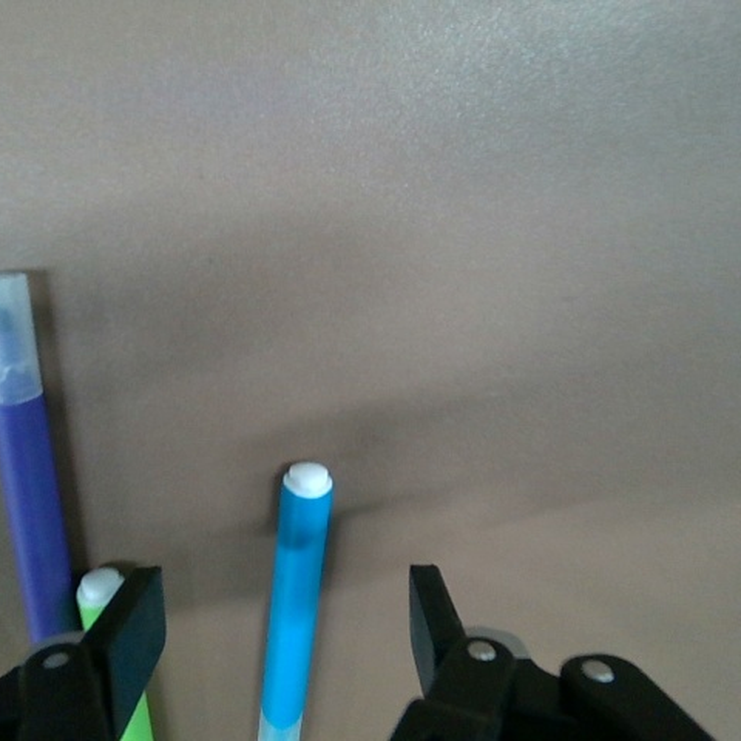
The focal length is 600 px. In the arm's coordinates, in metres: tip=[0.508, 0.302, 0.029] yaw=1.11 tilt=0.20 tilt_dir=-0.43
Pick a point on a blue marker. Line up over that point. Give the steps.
Blue marker: at (306, 493)
Where the gripper would land: (288, 540)
Offset right in the image: about 0.006 m
Offset up in the image: about 0.017 m
Image right, in the arm's axes = (cos(yaw), sin(yaw)) = (cos(1.11), sin(1.11)) = (0.445, 0.896)
Image up, in the arm's axes = (-sin(yaw), cos(yaw)) = (-0.896, 0.445)
Move = offset right * image right + offset up * image up = 0.006 * (0.445, 0.896) + 0.017 * (-0.896, 0.445) = (-0.013, 0.013) m
Target = tip + move = (0.508, 0.302) + (-0.013, 0.013) = (0.495, 0.315) m
Length of the move = sqrt((-0.013)^2 + 0.013^2) = 0.018 m
Lined up already (within 0.02 m)? 0.018 < 0.02, so yes
